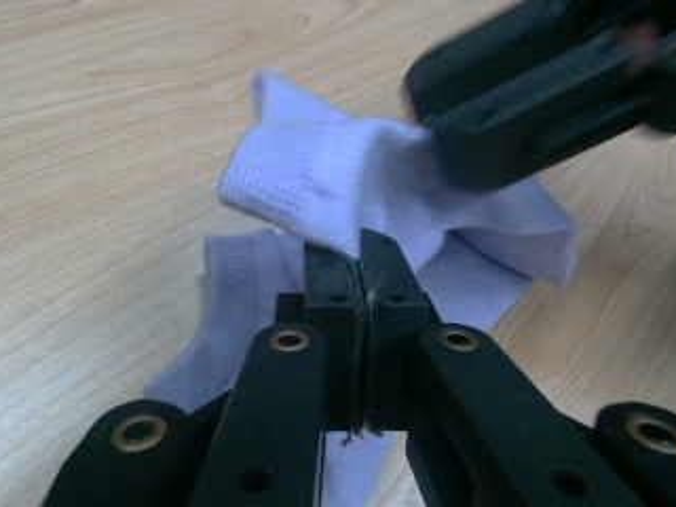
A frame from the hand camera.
In this image, the depth of pixel [273, 275] is roughly 167 millimeters.
A straight line from pixel [615, 385] to pixel [216, 205] would be 178 millimeters long.
In terms of distance to the camera, between pixel [216, 205] and pixel [508, 134] the larger belongs to pixel [216, 205].
Relative to the camera, pixel [233, 104] sits at a depth of 224 millimeters.
Ranking pixel [332, 489] and pixel [446, 389] by depth, the farther comes out as pixel [332, 489].
